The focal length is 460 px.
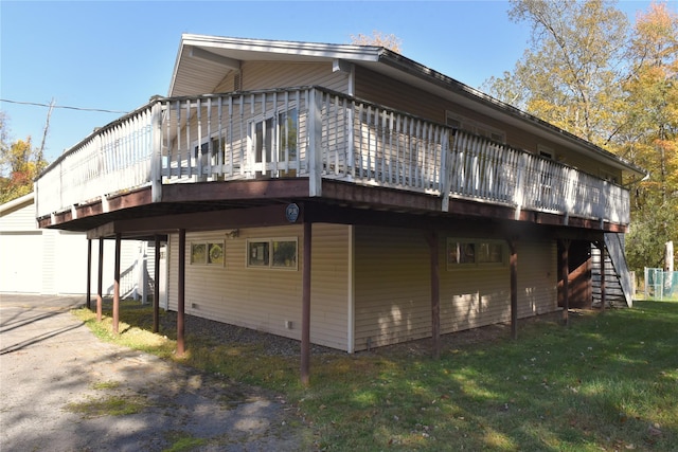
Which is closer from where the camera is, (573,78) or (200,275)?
(200,275)

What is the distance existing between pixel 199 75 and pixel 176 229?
528cm

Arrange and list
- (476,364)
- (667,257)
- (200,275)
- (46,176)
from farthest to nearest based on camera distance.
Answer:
(667,257) → (200,275) → (46,176) → (476,364)

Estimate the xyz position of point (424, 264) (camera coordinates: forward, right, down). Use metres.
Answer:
(10.27, 1.89, 0.85)

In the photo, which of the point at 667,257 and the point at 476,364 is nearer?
the point at 476,364

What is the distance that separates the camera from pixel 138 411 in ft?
17.9

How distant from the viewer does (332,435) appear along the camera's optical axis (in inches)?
183

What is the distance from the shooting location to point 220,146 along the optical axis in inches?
221

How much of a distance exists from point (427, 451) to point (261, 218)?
3.72 meters

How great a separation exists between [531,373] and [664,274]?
60.0ft

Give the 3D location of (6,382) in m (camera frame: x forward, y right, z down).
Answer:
(6.70, -4.81, 2.27)

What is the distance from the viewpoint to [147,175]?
6250 millimetres

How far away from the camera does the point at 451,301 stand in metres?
10.7

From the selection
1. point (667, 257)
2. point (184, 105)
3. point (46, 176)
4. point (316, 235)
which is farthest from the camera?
point (667, 257)

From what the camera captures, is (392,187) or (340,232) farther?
(340,232)

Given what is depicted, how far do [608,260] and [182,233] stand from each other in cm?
1417

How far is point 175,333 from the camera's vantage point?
415 inches

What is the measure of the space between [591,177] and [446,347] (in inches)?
262

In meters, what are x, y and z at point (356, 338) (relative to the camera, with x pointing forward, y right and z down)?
(8.53, 0.32, 2.07)

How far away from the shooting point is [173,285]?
15.1m

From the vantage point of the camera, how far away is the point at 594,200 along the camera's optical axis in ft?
41.2

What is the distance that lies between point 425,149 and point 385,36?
24.2 metres

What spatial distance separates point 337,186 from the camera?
18.9 feet
